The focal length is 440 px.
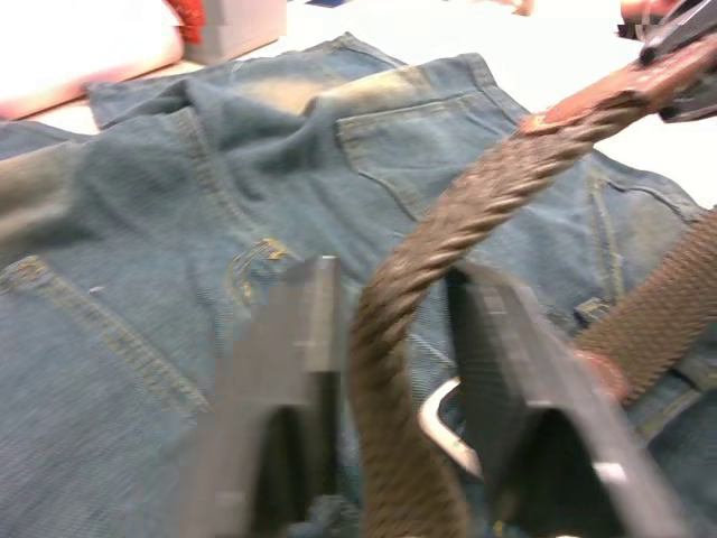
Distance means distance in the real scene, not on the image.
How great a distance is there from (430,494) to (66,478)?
13.4cm

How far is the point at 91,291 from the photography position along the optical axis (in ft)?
0.701

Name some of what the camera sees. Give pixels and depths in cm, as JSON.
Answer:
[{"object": "braided belt", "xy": [448, 224], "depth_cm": 8.5}]

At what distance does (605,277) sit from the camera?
0.231m

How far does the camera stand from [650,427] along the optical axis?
16.9 centimetres

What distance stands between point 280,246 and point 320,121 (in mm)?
122

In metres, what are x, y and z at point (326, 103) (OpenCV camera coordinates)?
(-0.024, -0.124, 0.337)

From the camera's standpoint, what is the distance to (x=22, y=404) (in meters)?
0.170

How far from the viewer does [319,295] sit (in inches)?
3.02

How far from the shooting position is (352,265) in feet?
0.772

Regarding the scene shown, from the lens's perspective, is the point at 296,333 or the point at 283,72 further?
the point at 283,72

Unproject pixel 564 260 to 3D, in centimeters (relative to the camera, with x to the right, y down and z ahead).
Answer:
(11.3, -0.4, 24.1)

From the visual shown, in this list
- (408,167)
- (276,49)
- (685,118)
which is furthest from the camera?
(276,49)

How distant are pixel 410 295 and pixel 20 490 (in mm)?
154

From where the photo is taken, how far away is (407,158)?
1.062 ft

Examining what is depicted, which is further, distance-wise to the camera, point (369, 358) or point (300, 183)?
point (300, 183)

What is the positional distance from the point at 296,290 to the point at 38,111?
411 millimetres

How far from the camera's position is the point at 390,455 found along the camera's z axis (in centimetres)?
8.3
